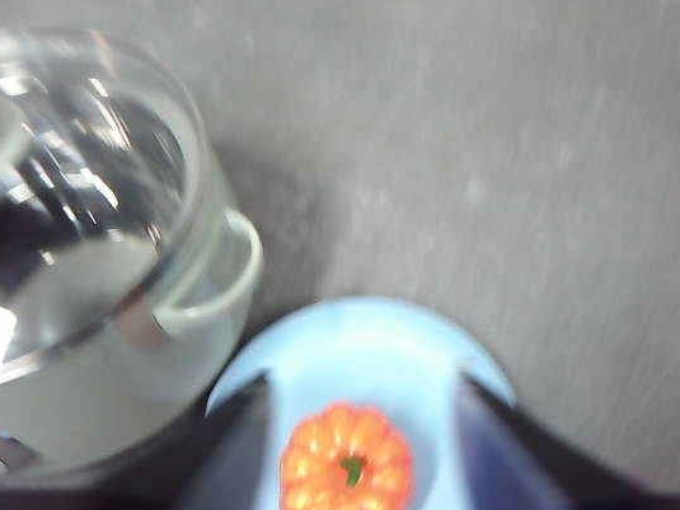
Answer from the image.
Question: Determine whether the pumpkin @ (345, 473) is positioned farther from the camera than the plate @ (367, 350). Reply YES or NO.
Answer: NO

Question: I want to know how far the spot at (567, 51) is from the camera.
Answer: Its depth is about 56.2cm.

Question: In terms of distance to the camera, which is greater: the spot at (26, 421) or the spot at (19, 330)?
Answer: My answer is the spot at (19, 330).

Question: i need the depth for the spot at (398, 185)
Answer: 48.2cm from the camera.

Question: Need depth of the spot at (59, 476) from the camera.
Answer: Estimated at 36.9cm.

